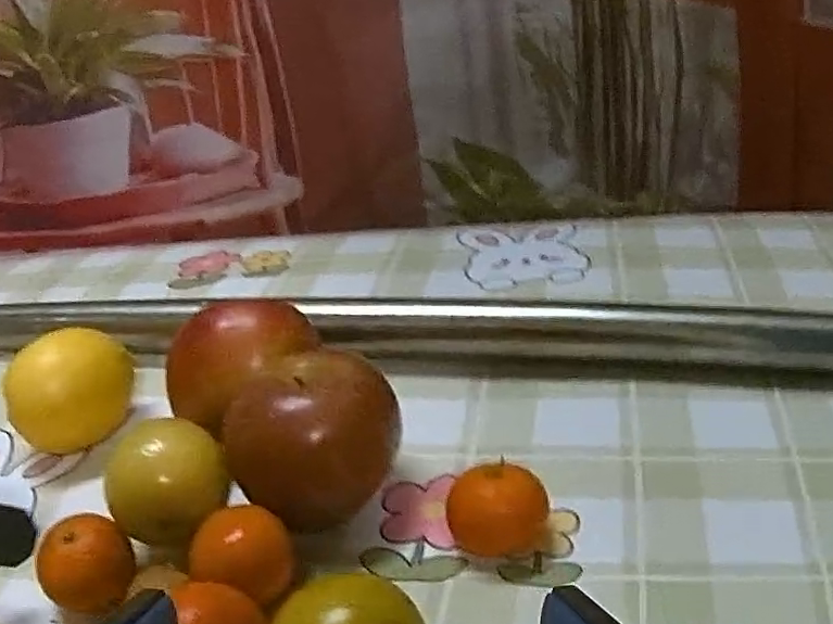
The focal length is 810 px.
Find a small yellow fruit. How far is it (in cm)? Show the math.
Location: (164, 473)
Opposite edges: (121, 526), (207, 433)
Span in the image = √((207 − 121)² + (526 − 433)²) = 127 px
Real span ≈ 4.6 cm
Depth = focal length × real span ÷ span in the image = 810 × 4.6 ÷ 127 = 29.3 cm
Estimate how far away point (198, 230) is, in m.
0.758
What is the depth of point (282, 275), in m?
0.484
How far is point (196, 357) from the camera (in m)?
0.328
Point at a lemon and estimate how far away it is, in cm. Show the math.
Location: (67, 384)
Opposite edges: (68, 328), (68, 453)
Span in the image = 453 − 328 = 125 px
Real span ≈ 5.6 cm
Depth = focal length × real span ÷ span in the image = 810 × 5.6 ÷ 125 = 36.3 cm
